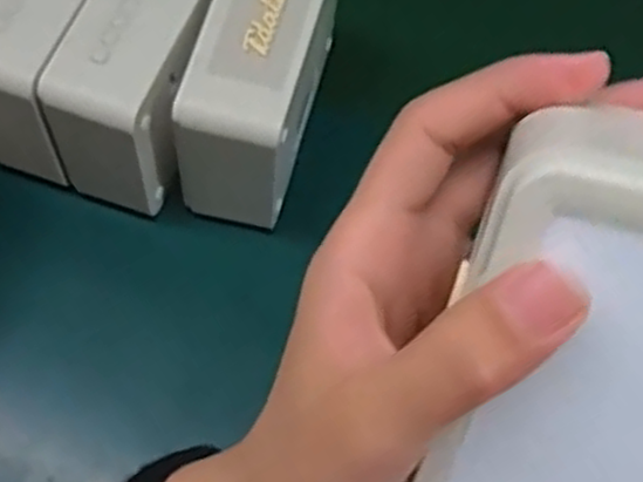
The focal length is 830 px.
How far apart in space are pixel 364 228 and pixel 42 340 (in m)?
0.313

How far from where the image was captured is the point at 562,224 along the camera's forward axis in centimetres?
17.3

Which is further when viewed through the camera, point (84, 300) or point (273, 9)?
point (84, 300)

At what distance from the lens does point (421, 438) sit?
18.3 centimetres

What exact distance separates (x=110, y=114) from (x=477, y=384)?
0.280 meters

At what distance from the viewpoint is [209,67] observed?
1.334 ft

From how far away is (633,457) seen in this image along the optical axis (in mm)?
196

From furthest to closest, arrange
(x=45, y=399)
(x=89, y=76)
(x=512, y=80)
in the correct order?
(x=45, y=399)
(x=89, y=76)
(x=512, y=80)

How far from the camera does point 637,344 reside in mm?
184

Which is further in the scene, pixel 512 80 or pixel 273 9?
pixel 273 9

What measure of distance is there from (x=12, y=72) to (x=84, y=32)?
41mm

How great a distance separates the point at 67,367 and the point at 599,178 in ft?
1.206

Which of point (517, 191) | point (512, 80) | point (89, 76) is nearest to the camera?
point (517, 191)

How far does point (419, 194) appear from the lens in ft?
0.699

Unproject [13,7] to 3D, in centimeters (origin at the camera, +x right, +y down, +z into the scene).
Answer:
(-15.5, -11.7, 41.7)

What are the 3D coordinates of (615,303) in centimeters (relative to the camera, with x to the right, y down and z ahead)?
(6.0, 1.3, 17.9)

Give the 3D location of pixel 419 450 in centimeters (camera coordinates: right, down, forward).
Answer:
(2.2, 4.7, 18.8)

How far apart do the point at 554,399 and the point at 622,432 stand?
0.057ft

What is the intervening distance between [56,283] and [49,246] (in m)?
0.022

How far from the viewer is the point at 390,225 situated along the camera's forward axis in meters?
0.211

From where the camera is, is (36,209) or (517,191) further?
(36,209)

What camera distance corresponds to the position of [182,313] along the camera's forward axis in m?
0.481

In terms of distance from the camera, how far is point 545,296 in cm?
17.1
